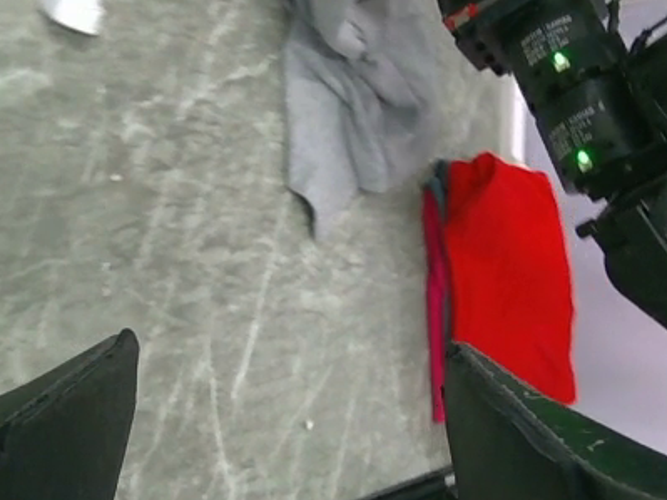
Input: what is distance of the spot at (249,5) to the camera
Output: 20.3 in or so.
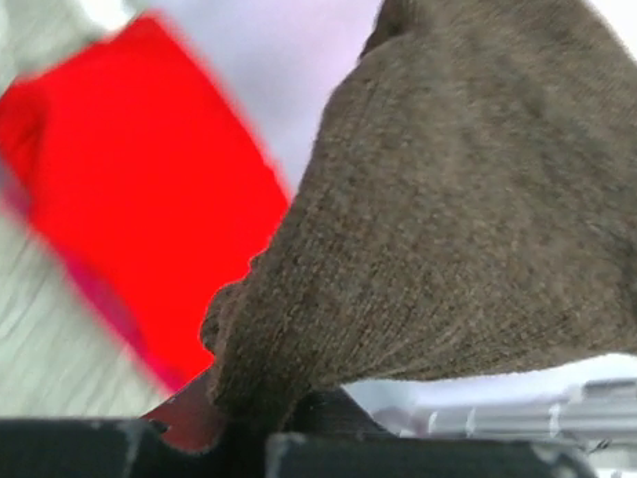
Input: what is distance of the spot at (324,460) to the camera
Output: 1.3 in or so.
